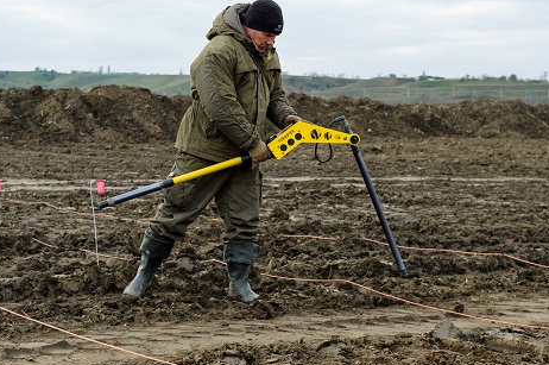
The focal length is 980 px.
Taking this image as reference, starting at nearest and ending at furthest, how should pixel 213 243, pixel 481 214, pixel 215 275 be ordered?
pixel 215 275 < pixel 213 243 < pixel 481 214

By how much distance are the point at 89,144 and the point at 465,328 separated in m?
20.2

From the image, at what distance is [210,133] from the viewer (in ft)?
24.6

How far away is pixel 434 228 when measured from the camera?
11594 mm

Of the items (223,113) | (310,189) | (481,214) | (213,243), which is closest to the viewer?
(223,113)

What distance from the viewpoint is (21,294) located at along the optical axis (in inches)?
309

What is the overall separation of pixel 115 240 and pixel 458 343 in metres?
4.73

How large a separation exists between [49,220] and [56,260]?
9.25 ft

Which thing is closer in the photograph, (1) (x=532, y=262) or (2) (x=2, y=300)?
(2) (x=2, y=300)

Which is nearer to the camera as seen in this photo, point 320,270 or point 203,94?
point 203,94

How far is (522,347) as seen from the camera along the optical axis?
670cm

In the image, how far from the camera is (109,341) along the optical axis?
664cm

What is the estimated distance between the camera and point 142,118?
2889 cm

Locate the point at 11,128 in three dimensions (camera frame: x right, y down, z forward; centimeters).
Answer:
(-735, -149, 2730)

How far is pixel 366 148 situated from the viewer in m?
24.8

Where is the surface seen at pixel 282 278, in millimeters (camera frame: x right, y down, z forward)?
(68, 853, 8707)

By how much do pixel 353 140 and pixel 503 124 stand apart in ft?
82.3

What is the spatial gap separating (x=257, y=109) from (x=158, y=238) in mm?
1262

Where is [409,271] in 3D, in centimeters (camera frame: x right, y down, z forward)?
(128, 84, 931)

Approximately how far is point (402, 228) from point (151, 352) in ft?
19.0

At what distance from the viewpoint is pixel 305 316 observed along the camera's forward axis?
24.9 feet

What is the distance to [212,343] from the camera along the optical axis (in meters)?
6.71

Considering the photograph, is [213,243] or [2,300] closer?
[2,300]
